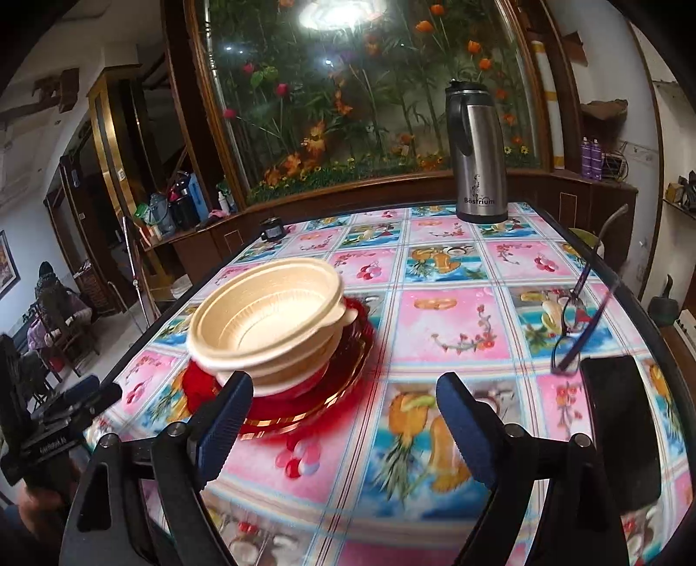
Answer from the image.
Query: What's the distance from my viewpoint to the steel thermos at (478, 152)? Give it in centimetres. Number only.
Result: 42.0
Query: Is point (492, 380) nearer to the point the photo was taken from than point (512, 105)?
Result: yes
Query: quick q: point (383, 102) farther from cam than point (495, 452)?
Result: yes
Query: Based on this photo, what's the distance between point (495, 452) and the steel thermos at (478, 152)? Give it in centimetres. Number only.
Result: 54.0
